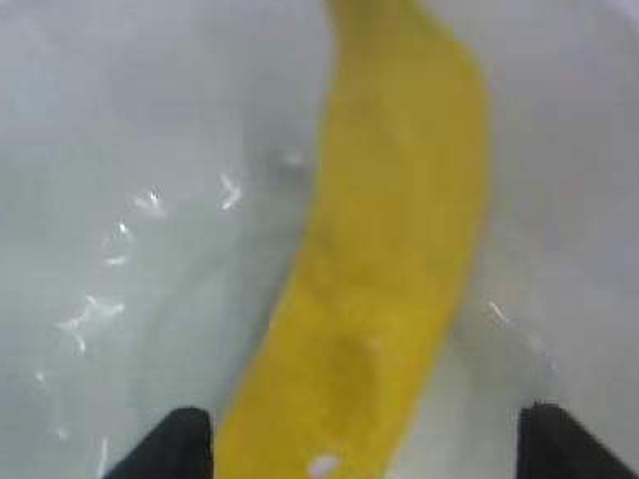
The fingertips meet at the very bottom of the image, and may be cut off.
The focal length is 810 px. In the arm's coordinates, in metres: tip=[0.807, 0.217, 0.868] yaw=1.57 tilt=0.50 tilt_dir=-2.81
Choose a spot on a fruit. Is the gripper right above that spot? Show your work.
Fruit: at (373, 310)
Spot straight below the gripper: (409, 419)
Offset right in the picture ≈ -0.006 m
Offset up in the picture ≈ 0.024 m
Picture right, in the arm's axes = (cos(yaw), sin(yaw)) = (cos(1.57), sin(1.57)) = (0.001, 1.000)
Picture up, in the arm's axes = (-sin(yaw), cos(yaw)) = (-1.000, 0.001)
Move = offset right · picture right + offset up · picture up = -0.006 · (0.001, 1.000) + 0.024 · (-1.000, 0.001) = (-0.024, -0.006) m
New position = tip + move = (0.807, 0.217) + (-0.024, -0.006) = (0.783, 0.211) m
Distance to move = √((-0.024)² + (-0.006)²) = 0.025 m
Lined up (within 0.02 m)? 0.025 ≥ 0.02, so no
